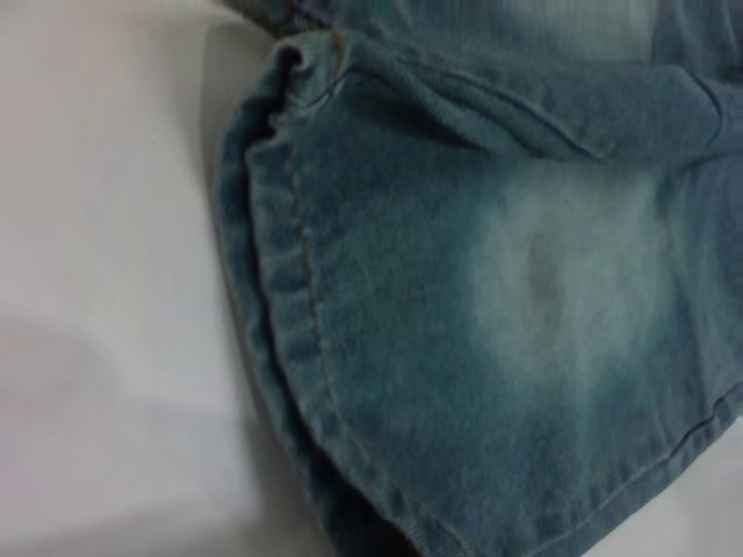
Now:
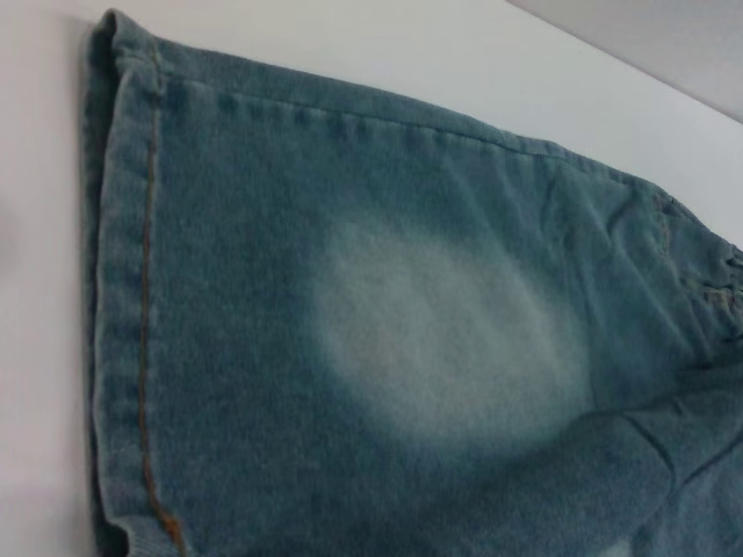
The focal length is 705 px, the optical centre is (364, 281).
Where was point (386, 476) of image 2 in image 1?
[474, 19]
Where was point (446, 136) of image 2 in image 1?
out of view
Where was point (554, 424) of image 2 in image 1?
[617, 56]
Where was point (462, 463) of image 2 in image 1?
[538, 46]
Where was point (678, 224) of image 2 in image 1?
out of view
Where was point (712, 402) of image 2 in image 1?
out of view
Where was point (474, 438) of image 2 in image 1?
[551, 29]
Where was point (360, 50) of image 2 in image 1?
out of view
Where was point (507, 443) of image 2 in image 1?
[577, 51]
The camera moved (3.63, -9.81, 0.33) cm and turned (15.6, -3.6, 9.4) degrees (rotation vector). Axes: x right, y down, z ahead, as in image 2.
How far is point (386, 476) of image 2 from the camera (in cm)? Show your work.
Match in image 1: (474, 19)
Lens distortion: small
Without the rotation = (474, 19) rotated by (-15.6, 3.6, -9.4) degrees = (485, 203)
Disparity in y = 203 − 476 = -273 px
Pixels from centre = 203 − 281 = -78 px
Depth = (focal length × move down − pixels from centre × move ahead) ÷ disparity = (705 × (-9.81) − (-78) × 0.33) ÷ (-273) = (-6916.05 − (-25.74)) ÷ (-273) = -6890.31 ÷ (-273) = 25.2 cm
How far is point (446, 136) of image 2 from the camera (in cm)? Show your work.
Match in image 1: out of view, so can't triangulate
Depth ≈ 35.3 cm
